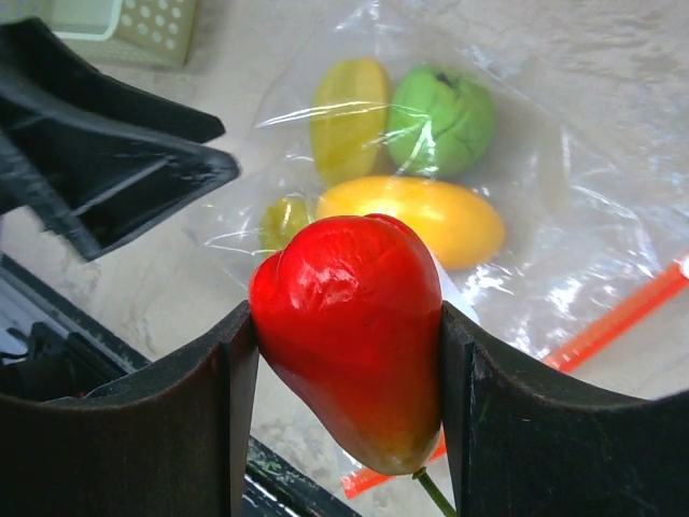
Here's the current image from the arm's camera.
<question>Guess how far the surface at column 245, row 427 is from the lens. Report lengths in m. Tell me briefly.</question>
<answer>About 0.125 meters.</answer>
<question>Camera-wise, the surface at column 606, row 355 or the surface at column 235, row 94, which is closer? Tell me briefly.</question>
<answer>The surface at column 606, row 355 is nearer.</answer>
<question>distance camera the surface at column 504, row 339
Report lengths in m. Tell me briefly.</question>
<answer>About 0.284 meters from the camera.</answer>
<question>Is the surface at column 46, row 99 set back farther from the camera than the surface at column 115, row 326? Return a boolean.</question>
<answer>false</answer>
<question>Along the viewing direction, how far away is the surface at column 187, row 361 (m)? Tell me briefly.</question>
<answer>Roughly 0.092 meters.</answer>
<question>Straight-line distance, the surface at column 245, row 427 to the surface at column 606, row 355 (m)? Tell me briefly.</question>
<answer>Around 0.228 meters, point to point.</answer>
